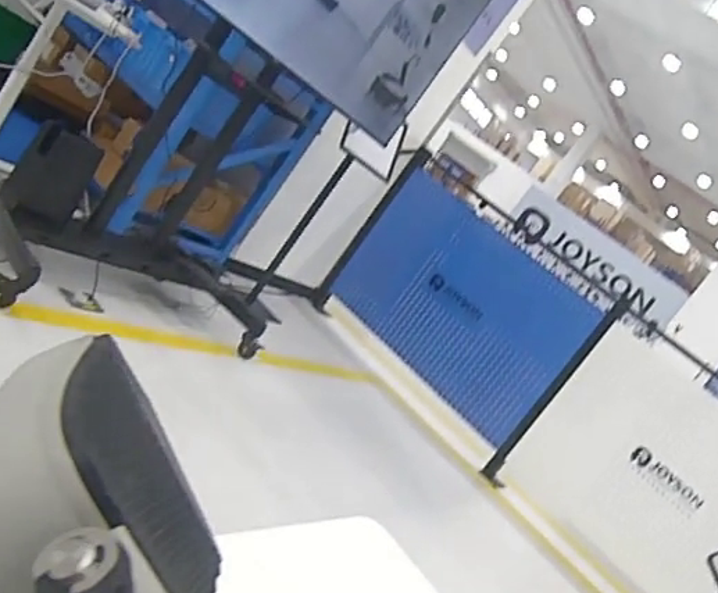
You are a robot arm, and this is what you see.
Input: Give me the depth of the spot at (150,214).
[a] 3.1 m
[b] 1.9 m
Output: [a] 3.1 m
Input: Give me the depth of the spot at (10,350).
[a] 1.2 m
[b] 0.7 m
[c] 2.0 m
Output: [c] 2.0 m
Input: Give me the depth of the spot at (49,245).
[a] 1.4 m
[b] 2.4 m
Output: [b] 2.4 m
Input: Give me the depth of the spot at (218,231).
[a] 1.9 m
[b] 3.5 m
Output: [b] 3.5 m
